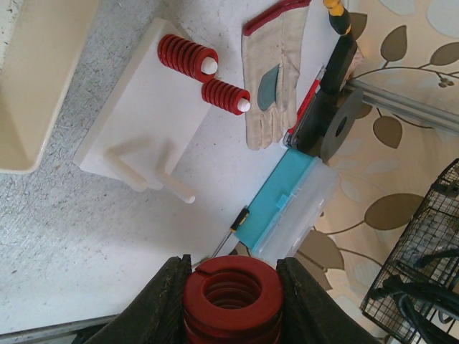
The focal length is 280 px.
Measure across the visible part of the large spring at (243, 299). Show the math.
Physical size ≈ 2.8 cm
Opposite edges: (183, 299), (283, 299)
Size in the image = 283 − 183 = 100 px
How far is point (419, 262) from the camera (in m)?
0.537
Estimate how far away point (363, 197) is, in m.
0.744
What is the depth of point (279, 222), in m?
0.639
